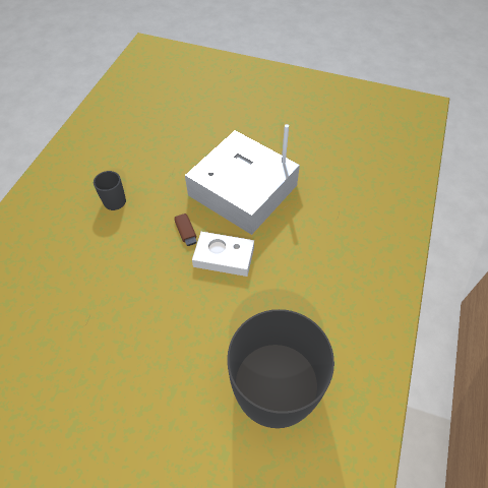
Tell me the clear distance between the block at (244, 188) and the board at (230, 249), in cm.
1.9
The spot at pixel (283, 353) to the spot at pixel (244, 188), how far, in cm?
22.1
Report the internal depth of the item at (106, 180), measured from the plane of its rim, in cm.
4.1
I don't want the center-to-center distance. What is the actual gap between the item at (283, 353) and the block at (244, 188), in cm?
15.4
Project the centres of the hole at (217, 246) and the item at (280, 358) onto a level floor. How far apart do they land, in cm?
18.7
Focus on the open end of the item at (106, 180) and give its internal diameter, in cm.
3.2
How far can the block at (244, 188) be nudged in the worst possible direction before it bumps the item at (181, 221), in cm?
3.0
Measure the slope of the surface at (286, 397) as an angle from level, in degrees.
0
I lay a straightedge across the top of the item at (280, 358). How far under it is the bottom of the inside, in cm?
8.0
